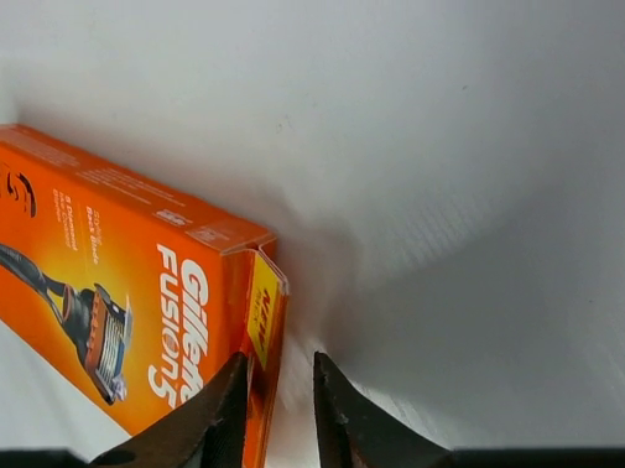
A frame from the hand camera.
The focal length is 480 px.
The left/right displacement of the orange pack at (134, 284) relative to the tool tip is 50 millimetres left.
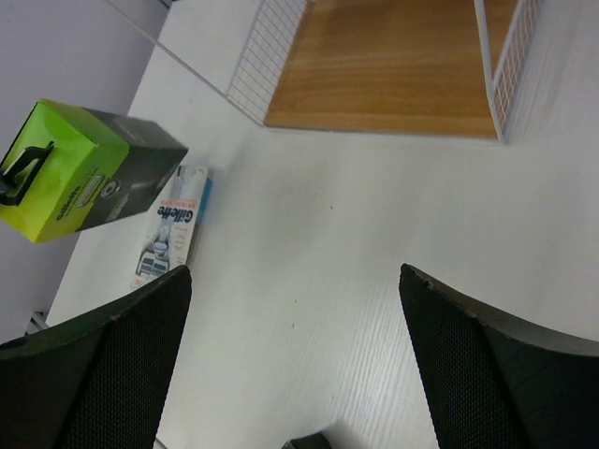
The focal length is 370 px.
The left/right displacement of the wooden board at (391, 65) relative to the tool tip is 108 millimetres right.
